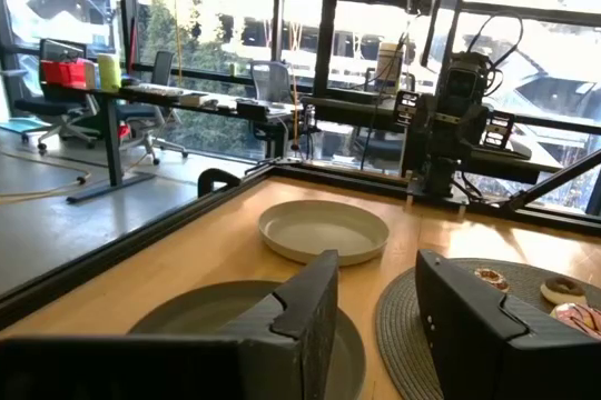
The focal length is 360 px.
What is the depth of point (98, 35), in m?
3.650
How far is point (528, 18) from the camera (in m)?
2.627
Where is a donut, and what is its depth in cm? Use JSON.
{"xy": [562, 292], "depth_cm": 43.4}
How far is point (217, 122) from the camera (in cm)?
365.7
